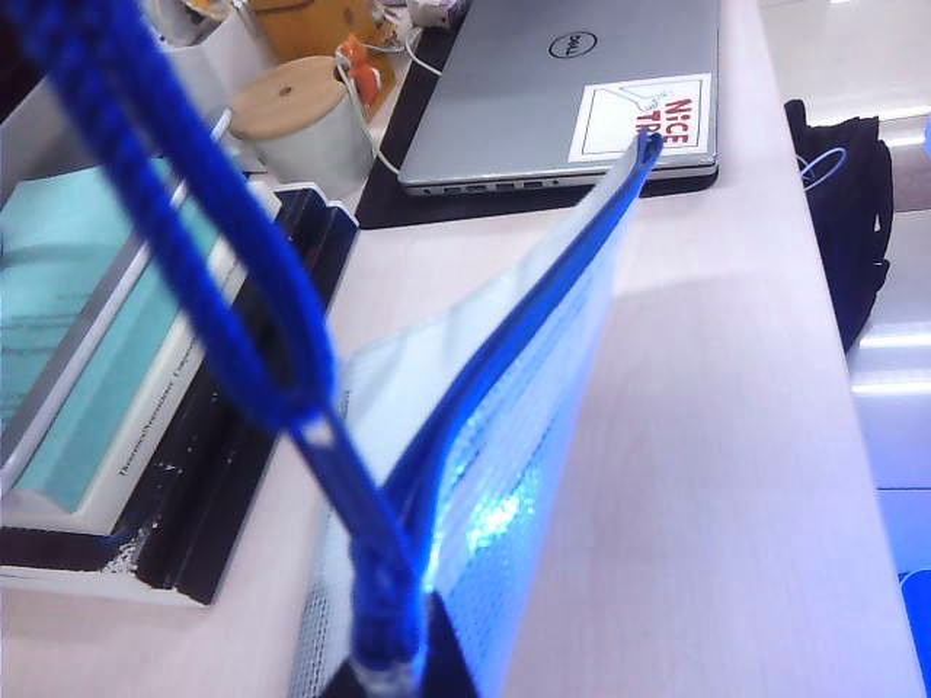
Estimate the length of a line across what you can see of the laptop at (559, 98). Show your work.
True span ≈ 22.6 cm
Endpoints: (431, 98), (717, 98)
Span in pixels = 717 − 431 = 286 px
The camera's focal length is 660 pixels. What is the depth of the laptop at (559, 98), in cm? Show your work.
Distance from the camera = focal length × true span ÷ span in pixels = 660 × 22.6 ÷ 286 = 52.2 cm
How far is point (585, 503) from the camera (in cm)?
32.5
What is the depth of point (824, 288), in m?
0.37
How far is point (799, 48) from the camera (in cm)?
122.8
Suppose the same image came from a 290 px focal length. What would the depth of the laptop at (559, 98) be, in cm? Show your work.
Distance from the camera = focal length × true span ÷ span in pixels = 290 × 22.6 ÷ 286 = 22.9 cm
